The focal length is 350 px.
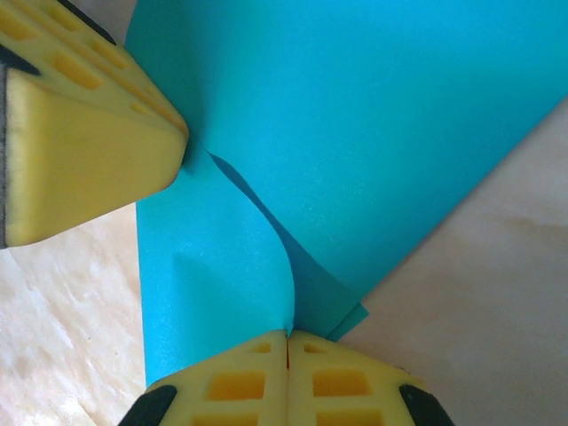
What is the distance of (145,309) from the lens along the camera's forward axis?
11.8cm

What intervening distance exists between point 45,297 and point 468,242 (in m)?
0.168

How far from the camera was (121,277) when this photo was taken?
4.88 inches

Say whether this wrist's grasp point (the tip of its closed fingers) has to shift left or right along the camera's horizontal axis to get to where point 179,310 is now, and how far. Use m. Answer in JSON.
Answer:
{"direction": "left", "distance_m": 0.033}

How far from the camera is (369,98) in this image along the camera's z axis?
7.2 centimetres

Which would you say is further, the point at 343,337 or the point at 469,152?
the point at 343,337

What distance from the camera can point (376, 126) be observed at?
0.238 ft

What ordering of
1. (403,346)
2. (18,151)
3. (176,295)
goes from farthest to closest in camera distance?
(176,295) > (403,346) > (18,151)

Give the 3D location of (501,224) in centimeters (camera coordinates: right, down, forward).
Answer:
(4.1, 0.2, 6.6)

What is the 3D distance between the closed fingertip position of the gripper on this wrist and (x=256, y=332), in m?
0.009

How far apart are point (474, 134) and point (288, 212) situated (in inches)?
1.68

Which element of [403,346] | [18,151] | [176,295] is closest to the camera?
[18,151]

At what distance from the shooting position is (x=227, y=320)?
3.93 inches

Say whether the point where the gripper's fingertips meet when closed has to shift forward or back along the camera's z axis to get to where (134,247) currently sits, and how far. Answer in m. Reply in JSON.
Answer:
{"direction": "forward", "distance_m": 0.024}

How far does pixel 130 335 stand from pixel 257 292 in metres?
0.065

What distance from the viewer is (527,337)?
0.220 ft

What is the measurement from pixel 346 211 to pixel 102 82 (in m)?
0.060

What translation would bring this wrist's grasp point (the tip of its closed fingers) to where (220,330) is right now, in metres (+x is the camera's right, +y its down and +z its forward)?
(-0.019, -0.002, 0.008)

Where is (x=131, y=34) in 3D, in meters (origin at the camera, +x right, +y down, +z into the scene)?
(-0.044, -0.053, 0.100)

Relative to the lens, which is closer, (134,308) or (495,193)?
(495,193)

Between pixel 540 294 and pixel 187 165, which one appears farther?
pixel 187 165

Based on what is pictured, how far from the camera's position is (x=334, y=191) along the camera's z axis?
79mm

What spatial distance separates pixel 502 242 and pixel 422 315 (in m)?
0.023

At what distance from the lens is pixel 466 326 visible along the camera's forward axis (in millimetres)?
72

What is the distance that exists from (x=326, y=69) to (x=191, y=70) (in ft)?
0.126

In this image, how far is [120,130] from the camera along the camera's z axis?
70mm

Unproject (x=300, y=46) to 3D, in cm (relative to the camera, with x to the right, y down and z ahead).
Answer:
(0.4, -3.8, 7.7)
